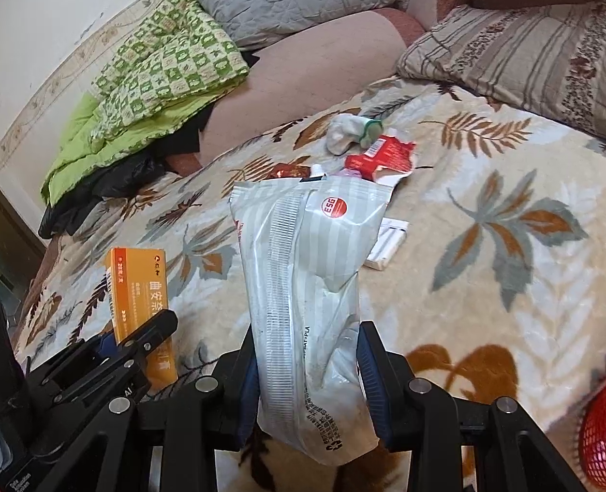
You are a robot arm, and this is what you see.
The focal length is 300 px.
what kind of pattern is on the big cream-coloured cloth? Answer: brown and grey leaves
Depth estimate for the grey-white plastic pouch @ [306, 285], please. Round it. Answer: ~10 centimeters
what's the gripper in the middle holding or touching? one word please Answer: bag
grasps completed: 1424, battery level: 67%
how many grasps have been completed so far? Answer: 1424 grasps have been completed.
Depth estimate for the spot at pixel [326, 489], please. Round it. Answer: ~15 centimeters
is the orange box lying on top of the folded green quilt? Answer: no, the orange box isn't on the quilt.
